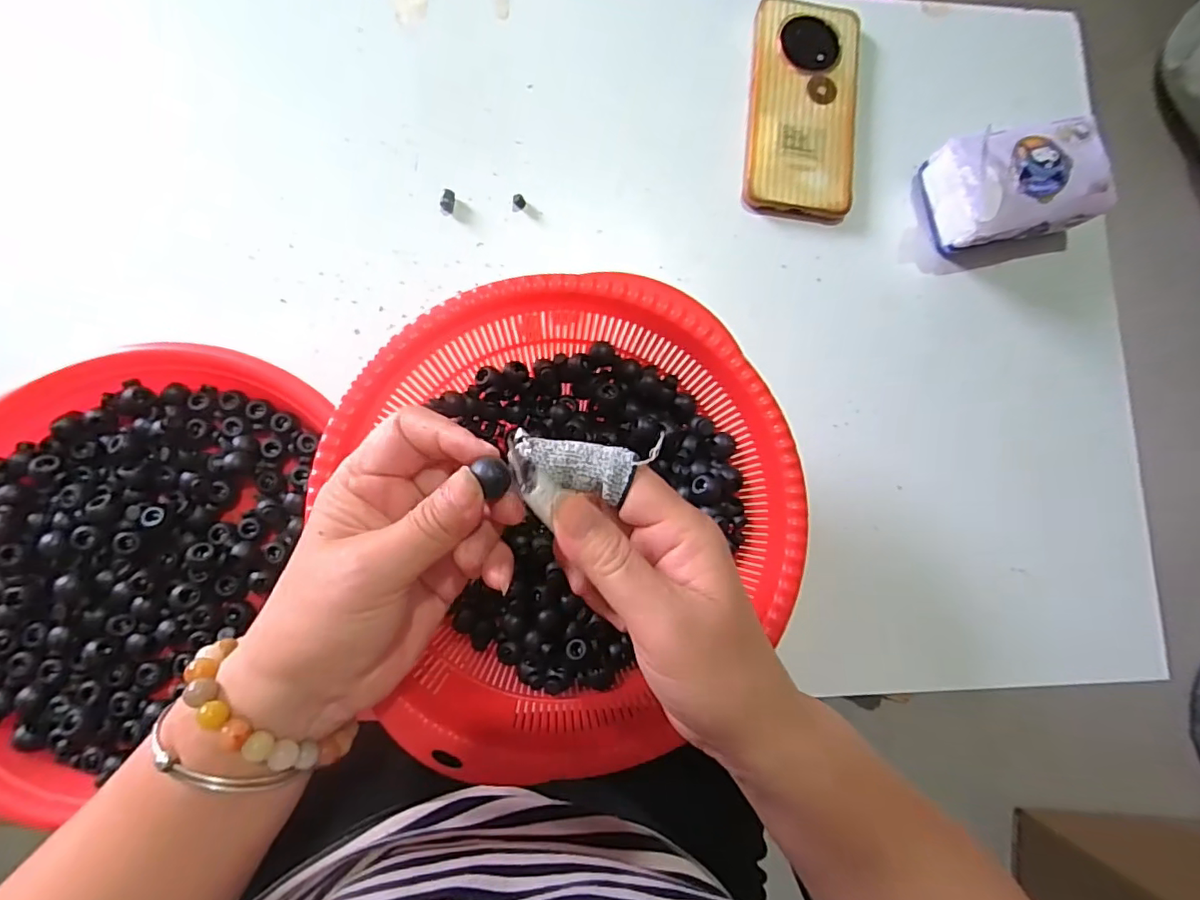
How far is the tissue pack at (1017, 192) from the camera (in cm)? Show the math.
Edges: (925, 200), (1110, 164)
Actual size ≈ 13.2 cm
Size in the image = √((1110 − 925)² + (200 − 164)²) = 188 px
Focal length ≈ 550 px
Distance from the camera = focal length × actual size ÷ size in the image = 550 × 13.2 ÷ 188 = 38.6 cm
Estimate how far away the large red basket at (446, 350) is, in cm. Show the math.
Edges: (551, 275), (551, 780)
Actual size ≈ 28.3 cm
Size in the image = 780 − 275 = 505 px
Distance from the camera = focal length × actual size ÷ size in the image = 550 × 28.3 ÷ 505 = 30.8 cm
